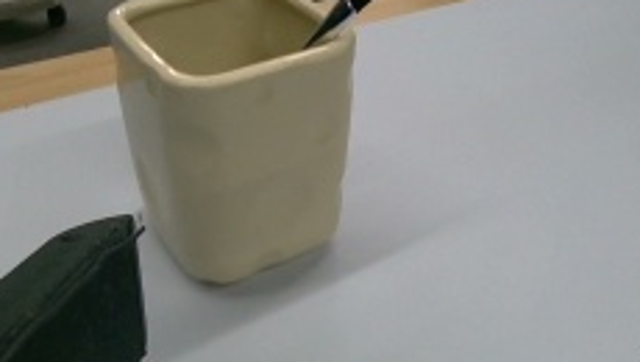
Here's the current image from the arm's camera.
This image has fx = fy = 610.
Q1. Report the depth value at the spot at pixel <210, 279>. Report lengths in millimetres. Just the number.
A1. 268

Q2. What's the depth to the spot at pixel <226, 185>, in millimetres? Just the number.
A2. 234

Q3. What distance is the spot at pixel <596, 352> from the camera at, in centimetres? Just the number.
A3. 25.6

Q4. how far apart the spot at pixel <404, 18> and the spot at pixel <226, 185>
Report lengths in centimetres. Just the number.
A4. 33.5

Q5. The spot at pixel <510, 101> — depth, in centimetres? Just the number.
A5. 41.8

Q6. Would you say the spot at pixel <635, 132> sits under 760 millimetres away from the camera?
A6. yes

